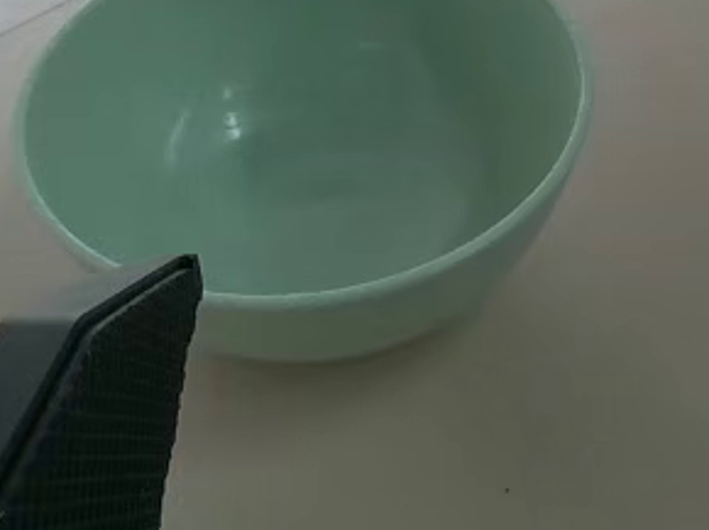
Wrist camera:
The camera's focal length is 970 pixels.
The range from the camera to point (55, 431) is 0.069 meters.
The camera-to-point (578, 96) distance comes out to 0.196 meters.
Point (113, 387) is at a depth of 0.079 meters.
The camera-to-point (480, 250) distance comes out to 0.175 meters.
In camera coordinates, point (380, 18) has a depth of 0.250 meters.
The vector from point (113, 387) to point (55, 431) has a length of 0.011 meters.
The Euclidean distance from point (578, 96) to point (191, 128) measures 0.104 meters.
